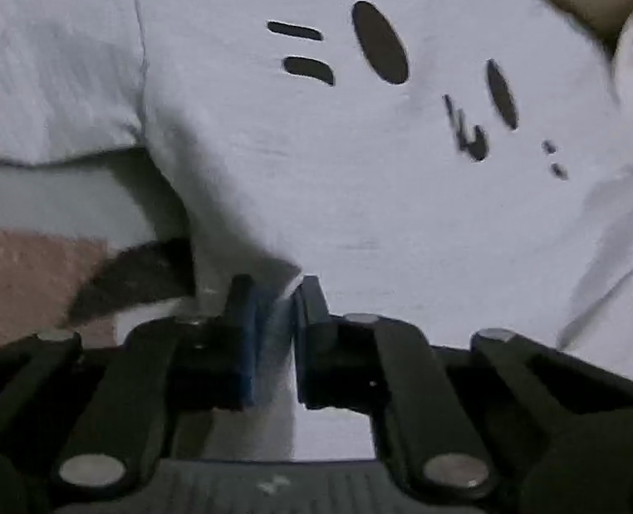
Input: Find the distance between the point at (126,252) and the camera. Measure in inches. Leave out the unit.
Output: 6.5
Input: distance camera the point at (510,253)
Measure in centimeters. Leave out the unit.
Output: 31.8
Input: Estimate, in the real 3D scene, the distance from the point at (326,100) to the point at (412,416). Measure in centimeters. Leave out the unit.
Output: 19.1
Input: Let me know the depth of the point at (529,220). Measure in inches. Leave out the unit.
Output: 13.8
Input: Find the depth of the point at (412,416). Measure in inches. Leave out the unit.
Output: 2.9
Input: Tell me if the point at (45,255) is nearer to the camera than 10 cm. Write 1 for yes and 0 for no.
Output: 0
